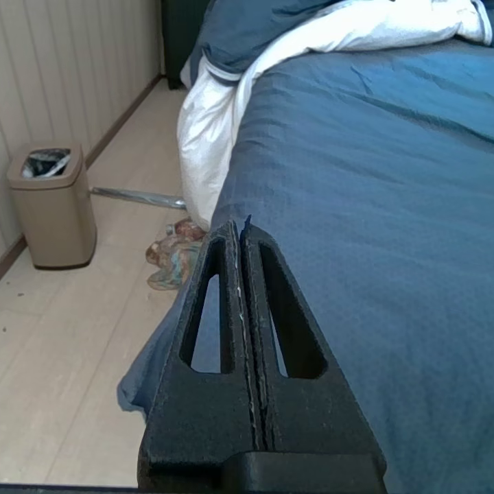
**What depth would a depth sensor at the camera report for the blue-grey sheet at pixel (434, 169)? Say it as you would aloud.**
Forty-nine centimetres

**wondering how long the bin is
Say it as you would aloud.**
Thirty centimetres

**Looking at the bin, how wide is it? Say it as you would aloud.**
Sixteen centimetres

